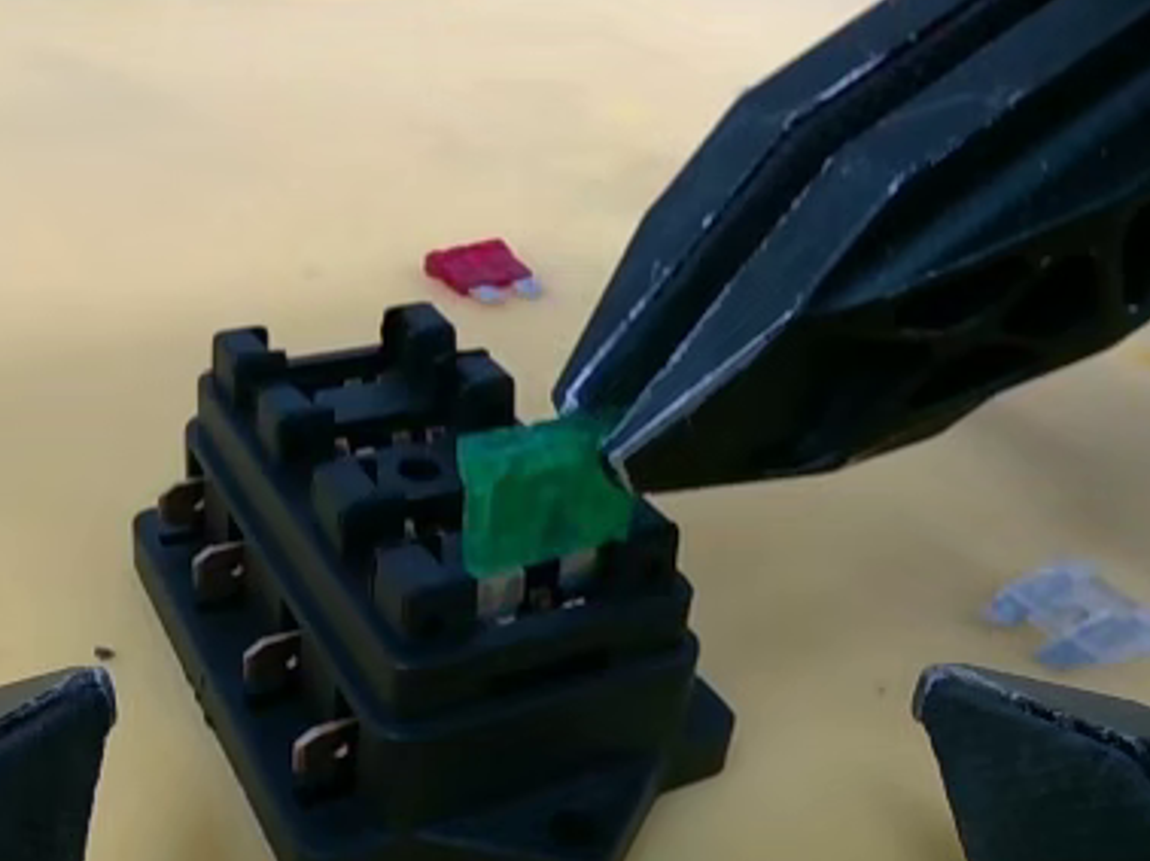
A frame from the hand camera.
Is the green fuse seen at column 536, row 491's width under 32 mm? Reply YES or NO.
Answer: YES.
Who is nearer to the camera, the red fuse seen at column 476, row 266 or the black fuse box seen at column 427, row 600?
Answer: black fuse box
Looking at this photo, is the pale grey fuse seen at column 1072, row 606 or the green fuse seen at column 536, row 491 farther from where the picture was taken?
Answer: pale grey fuse
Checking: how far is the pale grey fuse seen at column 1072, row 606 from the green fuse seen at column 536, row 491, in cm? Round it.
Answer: 10
